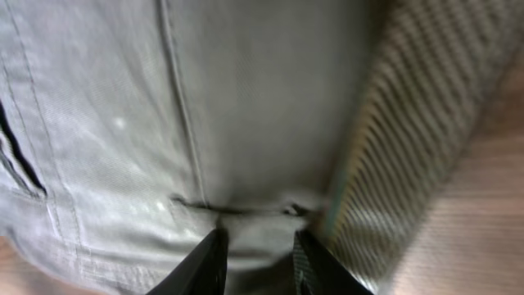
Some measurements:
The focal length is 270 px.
- the grey cloth at x=177, y=98 lateral position vs fingertips: 3.0cm to the left
- Tool tip up/down in camera frame to the grey cloth at x=177, y=98: Up
- remaining stroke from the gripper tips to the grey cloth at x=177, y=98: 2.3cm
